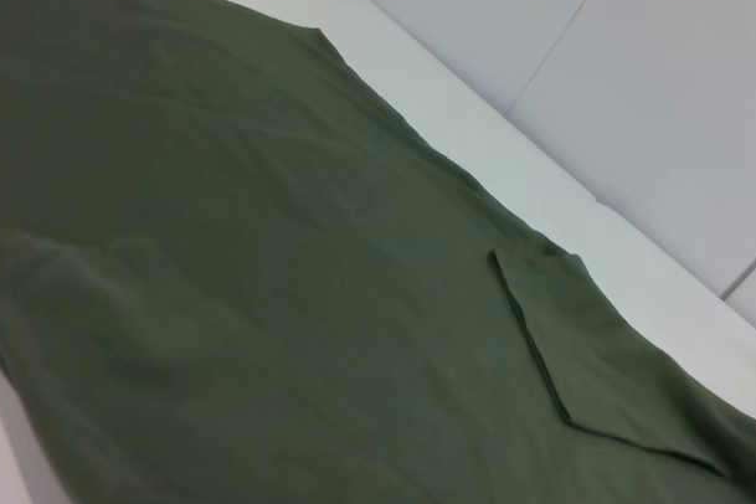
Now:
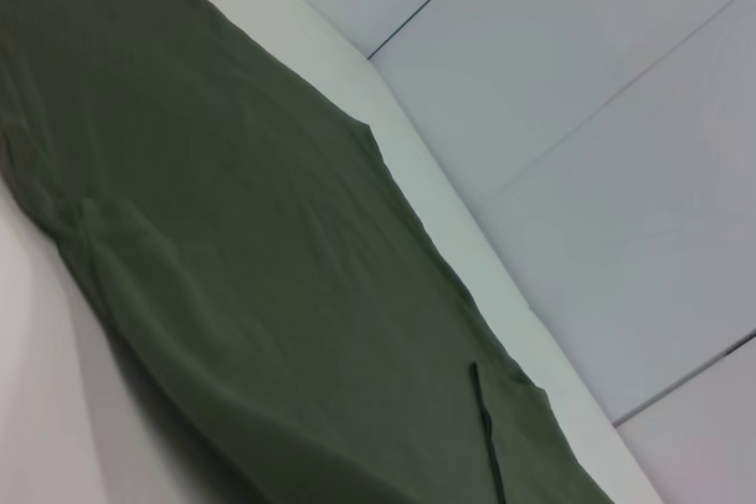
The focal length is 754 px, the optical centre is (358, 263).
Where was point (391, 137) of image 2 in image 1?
[398, 65]
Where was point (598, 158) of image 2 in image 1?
[627, 15]
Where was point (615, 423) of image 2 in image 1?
[722, 295]
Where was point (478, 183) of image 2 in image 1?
[503, 81]
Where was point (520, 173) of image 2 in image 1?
[546, 57]
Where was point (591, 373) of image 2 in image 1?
[682, 249]
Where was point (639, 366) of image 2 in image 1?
[733, 229]
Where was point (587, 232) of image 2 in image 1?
[637, 100]
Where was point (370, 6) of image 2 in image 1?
out of view
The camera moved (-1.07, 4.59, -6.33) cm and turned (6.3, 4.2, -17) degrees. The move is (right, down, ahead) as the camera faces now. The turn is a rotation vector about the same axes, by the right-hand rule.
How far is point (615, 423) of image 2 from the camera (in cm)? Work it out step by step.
In image 1: (722, 295)
Lens distortion: small
Without the rotation = (722, 295) rotated by (-6.3, -4.2, 17) degrees = (626, 472)
Disparity in y = 472 - 423 = 49 px
Pixels from centre = 472 - 263 = 209 px
Depth = (focal length · move down - pixels from centre · move ahead) / disparity = (754 · 4.59 - 209 · (-6.33)) / 49 = (3460.86 - (-1322.97)) / 49 = 4783.83 / 49 = 97.6 cm
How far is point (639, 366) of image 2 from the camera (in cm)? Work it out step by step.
In image 1: (733, 229)
Lens distortion: small
Without the rotation = (733, 229) rotated by (-6.3, -4.2, 17) degrees = (652, 411)
Disparity in y = 411 - 366 = 45 px
Pixels from centre = 411 - 263 = 148 px
Depth = (focal length · move down - pixels from centre · move ahead) / disparity = (754 · 4.59 - 148 · (-6.33)) / 45 = (3460.86 - (-936.84)) / 45 = 4397.7 / 45 = 97.7 cm
